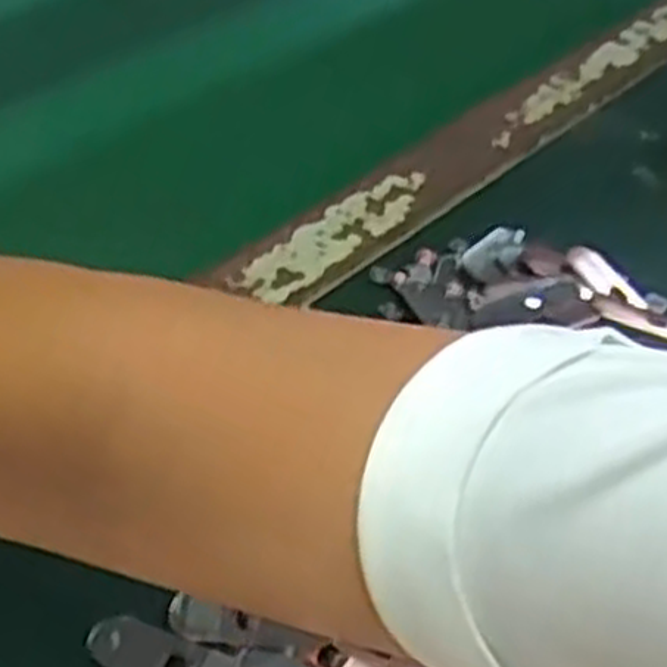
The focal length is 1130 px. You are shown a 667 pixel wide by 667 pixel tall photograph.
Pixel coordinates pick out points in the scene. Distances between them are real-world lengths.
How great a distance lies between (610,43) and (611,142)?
10.5 cm

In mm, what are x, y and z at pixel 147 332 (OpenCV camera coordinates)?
(-39, 0, 237)

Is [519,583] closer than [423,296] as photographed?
Yes

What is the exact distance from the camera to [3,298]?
23.6cm

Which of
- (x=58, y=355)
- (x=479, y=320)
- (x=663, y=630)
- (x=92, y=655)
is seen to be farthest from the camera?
(x=479, y=320)

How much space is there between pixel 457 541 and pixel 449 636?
0.85 inches

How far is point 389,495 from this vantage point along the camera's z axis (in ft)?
0.726

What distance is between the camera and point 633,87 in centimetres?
65.7

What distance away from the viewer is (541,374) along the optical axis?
230 mm

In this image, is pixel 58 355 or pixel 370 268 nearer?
pixel 58 355

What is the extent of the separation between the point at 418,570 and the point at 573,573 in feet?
0.095

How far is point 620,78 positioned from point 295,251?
274 mm

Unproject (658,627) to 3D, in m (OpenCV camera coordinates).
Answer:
(0.059, 0.053, 0.209)

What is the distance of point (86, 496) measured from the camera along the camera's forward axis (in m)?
0.240

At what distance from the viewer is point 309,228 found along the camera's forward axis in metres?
0.507

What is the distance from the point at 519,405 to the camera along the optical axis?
0.732 feet

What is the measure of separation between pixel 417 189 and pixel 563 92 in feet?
0.474

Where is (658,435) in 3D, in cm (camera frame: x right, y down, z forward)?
(6.1, 1.9, 21.7)

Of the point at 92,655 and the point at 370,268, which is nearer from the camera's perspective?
the point at 92,655

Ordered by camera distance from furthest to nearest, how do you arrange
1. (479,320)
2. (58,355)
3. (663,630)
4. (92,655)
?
(479,320) > (92,655) > (58,355) > (663,630)

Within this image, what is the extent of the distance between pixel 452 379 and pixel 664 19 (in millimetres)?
589

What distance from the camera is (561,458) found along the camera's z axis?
216 mm

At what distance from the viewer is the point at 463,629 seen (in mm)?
222
